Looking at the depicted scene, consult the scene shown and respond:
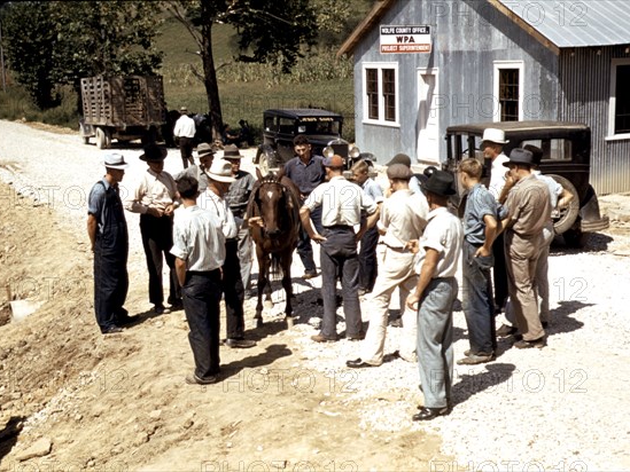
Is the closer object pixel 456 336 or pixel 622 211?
pixel 456 336

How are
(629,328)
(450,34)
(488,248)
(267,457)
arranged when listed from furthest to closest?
1. (450,34)
2. (629,328)
3. (488,248)
4. (267,457)

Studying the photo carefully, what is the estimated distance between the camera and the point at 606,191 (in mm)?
18387

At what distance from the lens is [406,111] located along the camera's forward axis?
22.5 meters

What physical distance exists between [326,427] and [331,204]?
2632 mm

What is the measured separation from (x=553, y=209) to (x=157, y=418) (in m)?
4.75

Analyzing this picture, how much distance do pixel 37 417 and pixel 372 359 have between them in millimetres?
3847

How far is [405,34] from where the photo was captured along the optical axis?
20.8 metres

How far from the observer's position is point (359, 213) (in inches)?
367

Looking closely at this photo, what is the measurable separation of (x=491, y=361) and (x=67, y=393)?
4.79 meters

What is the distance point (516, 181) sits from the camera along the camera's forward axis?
29.6 feet

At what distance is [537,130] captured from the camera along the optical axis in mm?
13397

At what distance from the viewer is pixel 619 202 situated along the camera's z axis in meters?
17.6

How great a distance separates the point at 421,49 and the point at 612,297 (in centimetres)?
1084

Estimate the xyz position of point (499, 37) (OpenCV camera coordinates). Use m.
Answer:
(3.99, -4.30, 18.85)

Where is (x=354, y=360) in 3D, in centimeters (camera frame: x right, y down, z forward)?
(39, 125, 880)

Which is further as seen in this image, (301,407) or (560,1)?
(560,1)

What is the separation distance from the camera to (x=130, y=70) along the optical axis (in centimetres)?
3483

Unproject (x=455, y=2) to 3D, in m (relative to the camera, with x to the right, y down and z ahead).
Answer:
(3.23, -5.39, 20.16)

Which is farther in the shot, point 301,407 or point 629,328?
point 629,328

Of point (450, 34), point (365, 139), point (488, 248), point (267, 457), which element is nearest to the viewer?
point (267, 457)

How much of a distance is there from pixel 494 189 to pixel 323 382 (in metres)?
3.18

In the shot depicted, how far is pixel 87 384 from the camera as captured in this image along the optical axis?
999 centimetres
